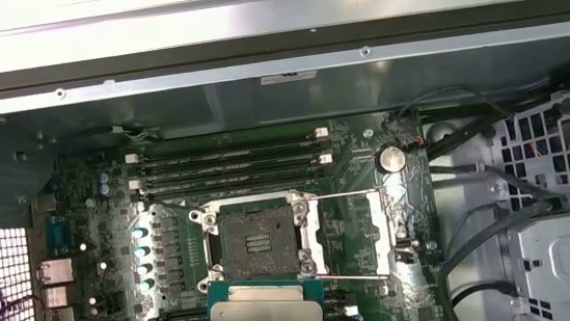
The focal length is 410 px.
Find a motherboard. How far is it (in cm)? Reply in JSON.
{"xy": [155, 218], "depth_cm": 32.7}
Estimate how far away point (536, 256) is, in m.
0.24
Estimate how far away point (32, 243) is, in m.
0.30
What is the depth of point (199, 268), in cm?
32.3
